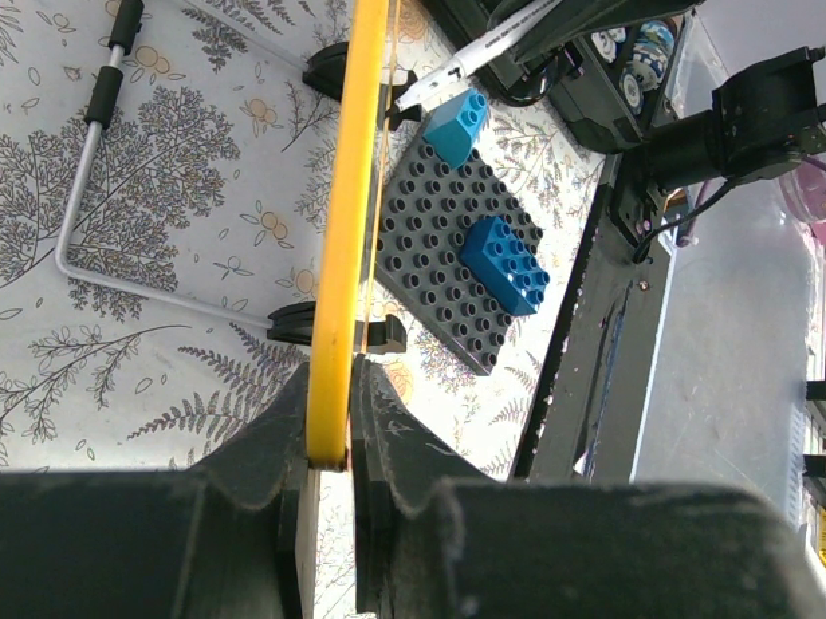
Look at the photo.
* **Euclidean distance to the white marker from fingertips:** 153 mm
